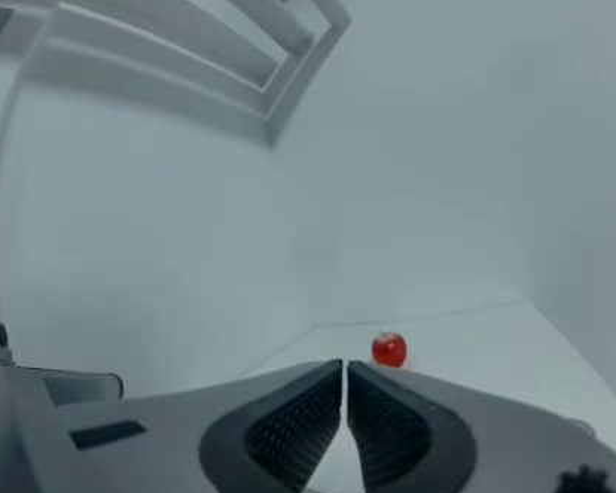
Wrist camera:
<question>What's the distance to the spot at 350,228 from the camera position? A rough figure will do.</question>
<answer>The photo places the spot at 350,228 at a depth of 79 cm.</answer>
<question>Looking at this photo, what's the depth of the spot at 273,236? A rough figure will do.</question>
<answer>The camera is separated from the spot at 273,236 by 90 cm.</answer>
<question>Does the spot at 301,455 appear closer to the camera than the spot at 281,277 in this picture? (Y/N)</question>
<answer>Y</answer>
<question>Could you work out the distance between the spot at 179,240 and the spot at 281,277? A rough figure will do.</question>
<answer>The distance separating the spot at 179,240 and the spot at 281,277 is roughly 41 cm.</answer>
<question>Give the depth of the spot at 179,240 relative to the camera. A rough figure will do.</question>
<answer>The depth of the spot at 179,240 is 61 cm.</answer>
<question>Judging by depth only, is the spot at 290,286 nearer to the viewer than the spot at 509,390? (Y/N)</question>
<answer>N</answer>
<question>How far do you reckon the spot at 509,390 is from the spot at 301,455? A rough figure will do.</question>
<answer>The actual distance between the spot at 509,390 and the spot at 301,455 is close to 41 cm.</answer>
